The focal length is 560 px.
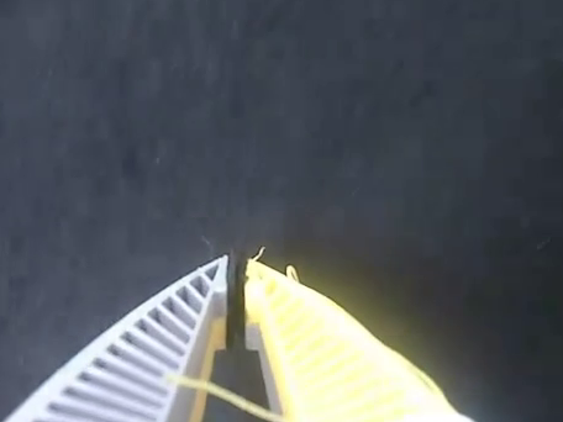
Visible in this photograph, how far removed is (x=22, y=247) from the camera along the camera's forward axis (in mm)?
151

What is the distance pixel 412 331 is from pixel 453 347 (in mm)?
11

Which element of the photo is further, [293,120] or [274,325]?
[293,120]

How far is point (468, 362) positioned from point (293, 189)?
62mm

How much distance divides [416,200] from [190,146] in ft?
0.203

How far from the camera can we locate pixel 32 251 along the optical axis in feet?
0.495

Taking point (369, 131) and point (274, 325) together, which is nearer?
point (274, 325)

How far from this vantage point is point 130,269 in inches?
5.83

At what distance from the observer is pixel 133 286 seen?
0.148 metres

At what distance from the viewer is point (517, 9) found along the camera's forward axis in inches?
5.97

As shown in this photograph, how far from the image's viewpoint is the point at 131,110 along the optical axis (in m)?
0.153

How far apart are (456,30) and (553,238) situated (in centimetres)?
6.1

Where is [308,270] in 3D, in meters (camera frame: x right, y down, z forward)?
(0.007, 0.015, 0.146)

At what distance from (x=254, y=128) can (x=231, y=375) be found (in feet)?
0.206

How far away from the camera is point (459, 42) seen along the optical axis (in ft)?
0.496

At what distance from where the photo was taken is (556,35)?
5.92 inches

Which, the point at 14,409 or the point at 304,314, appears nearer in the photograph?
the point at 304,314

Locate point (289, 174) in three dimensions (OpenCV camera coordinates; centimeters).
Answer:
(0.2, -1.0, 14.9)

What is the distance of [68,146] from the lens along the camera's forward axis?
15.3 centimetres

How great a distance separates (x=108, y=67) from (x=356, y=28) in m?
0.070

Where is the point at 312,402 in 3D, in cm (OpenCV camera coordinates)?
(0.5, 2.8, 8.6)
